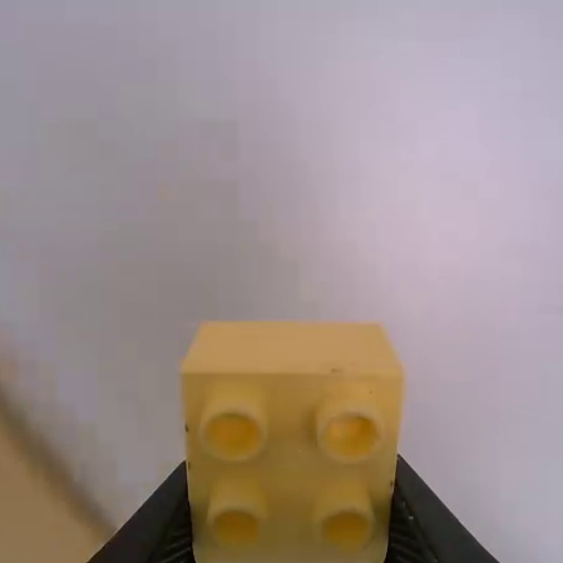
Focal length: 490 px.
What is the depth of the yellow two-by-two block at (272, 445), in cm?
7.3
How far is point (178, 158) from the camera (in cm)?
14.9
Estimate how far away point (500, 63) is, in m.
0.143
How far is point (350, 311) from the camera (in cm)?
16.0
